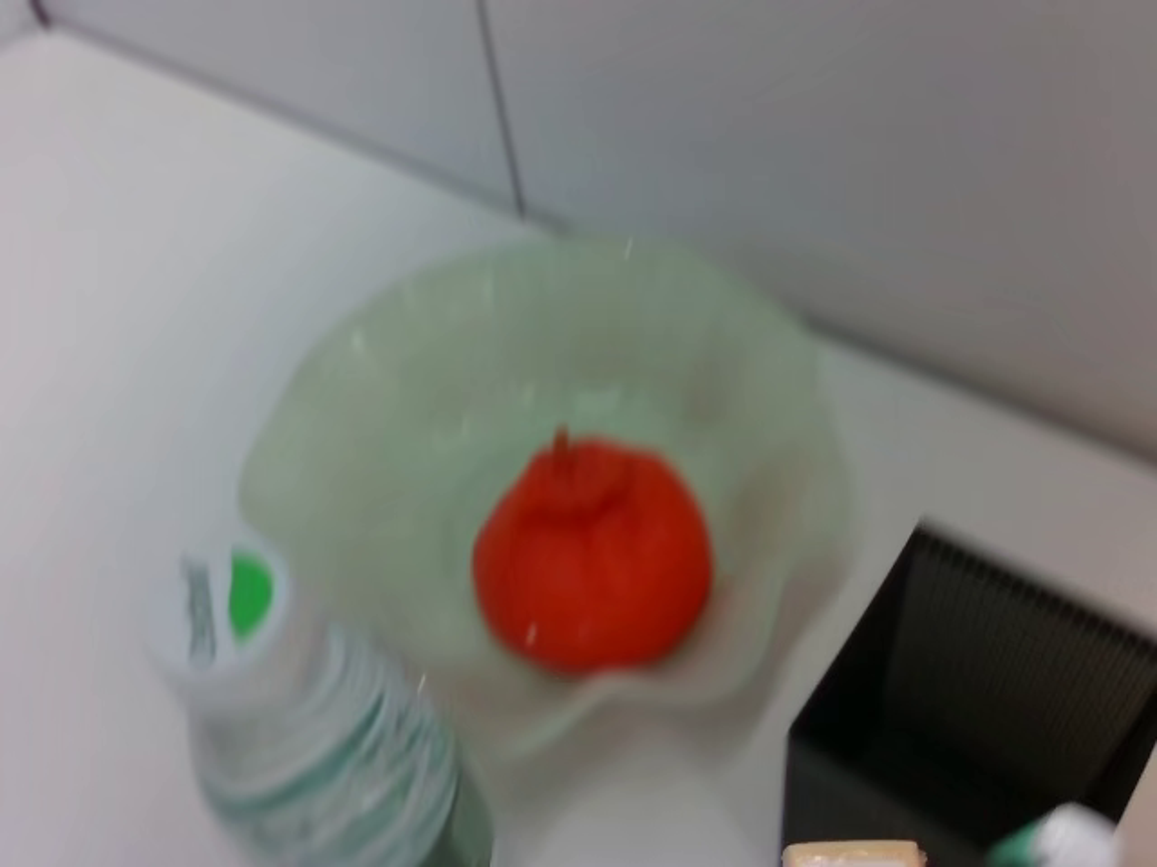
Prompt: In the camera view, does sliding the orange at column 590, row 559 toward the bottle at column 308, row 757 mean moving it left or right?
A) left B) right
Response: A)

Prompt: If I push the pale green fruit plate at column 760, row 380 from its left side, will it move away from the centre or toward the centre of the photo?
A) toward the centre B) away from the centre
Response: B)

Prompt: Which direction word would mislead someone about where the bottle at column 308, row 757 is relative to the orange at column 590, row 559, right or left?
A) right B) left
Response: A)

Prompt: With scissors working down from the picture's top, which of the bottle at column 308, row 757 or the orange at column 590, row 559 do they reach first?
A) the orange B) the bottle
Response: A)

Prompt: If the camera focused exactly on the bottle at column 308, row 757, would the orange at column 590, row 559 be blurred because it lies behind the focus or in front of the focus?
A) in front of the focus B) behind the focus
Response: B)

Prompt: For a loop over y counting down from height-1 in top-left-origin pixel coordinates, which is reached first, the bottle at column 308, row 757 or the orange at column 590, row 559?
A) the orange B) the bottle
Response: B)

